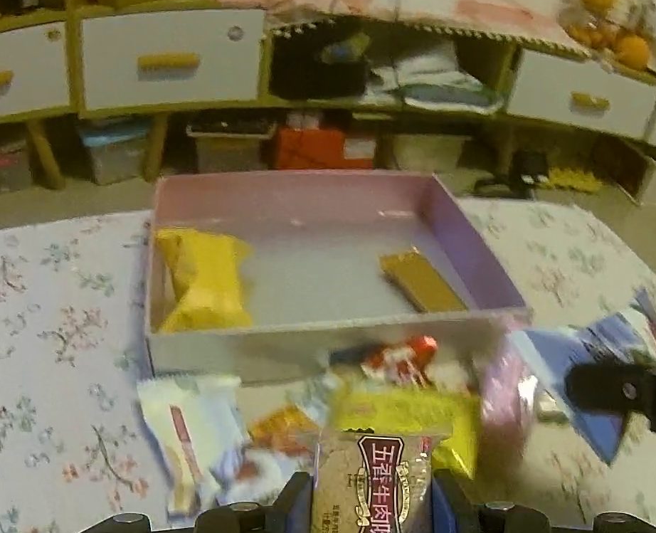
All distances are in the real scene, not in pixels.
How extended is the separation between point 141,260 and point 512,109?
1.015m

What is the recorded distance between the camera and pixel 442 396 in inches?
10.34

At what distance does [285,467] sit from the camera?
0.715 feet

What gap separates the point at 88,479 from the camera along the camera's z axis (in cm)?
26.0

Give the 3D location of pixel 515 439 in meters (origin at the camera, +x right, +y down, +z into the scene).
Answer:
(0.106, 0.096, 0.277)

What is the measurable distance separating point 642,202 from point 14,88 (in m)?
1.662

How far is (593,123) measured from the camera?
1.217 meters

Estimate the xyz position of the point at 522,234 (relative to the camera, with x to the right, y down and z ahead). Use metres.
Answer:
(0.197, -0.037, 0.519)

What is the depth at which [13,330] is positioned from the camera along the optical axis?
34.4cm

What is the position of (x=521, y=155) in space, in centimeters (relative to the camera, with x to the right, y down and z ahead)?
(43.4, -26.7, 115.0)

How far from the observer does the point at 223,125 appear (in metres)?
1.111

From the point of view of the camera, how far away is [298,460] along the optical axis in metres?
0.220

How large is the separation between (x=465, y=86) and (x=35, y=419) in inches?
43.18

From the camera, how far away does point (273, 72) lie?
1044 millimetres

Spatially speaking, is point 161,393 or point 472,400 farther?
point 161,393

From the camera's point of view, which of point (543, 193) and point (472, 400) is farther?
point (543, 193)

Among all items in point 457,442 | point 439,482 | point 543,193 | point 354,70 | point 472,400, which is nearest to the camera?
point 439,482

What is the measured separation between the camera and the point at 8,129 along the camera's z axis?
998mm

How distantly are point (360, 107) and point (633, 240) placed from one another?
78.4cm

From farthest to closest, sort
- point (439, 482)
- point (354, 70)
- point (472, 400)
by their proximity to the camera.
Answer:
1. point (354, 70)
2. point (472, 400)
3. point (439, 482)

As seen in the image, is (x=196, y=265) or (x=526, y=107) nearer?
(x=196, y=265)

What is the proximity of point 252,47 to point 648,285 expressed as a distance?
0.840 m

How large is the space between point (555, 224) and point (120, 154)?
0.929 metres
